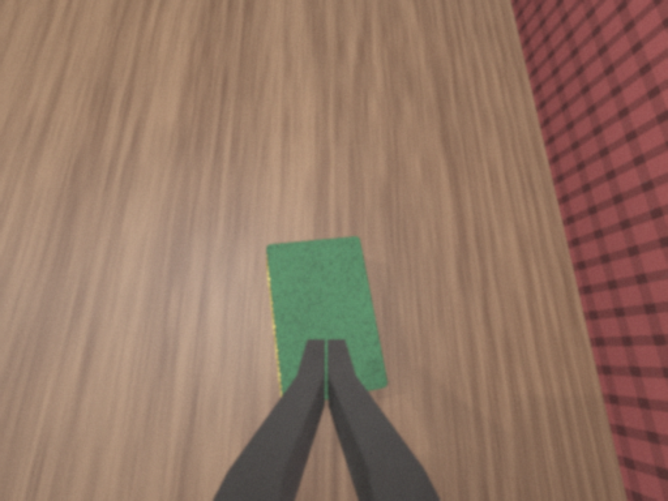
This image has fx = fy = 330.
(1) The sponge located at [322, 305] or the surface at [101, 196]: which one is nearer the fingertips?
Solution: Closest is the sponge located at [322, 305].
(2) The surface at [534, 376]: nearer than 43 cm to the end effector's fingertips?
Solution: Yes
(3) Depth of the surface at [553, 491] from the viewer?
Solution: I'd say 21 cm.
(4) How much do the fingers need to go left or right to get in line with the surface at [553, 491]?
Solution: Just about 15 cm to the right.
(5) up or down in the cam view to aim at the surface at [553, 491]
Solution: Go down to aim at the surface at [553, 491].
